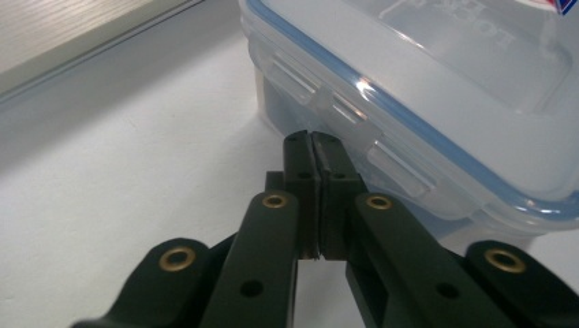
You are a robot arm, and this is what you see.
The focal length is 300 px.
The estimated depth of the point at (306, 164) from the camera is 9.2 cm.
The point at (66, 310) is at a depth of 11.0 cm.
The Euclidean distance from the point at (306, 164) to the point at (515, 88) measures 16.6 cm.
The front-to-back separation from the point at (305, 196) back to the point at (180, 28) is 9.9 cm.
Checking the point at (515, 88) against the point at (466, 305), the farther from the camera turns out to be the point at (515, 88).
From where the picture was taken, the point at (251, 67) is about 17.4 cm away.
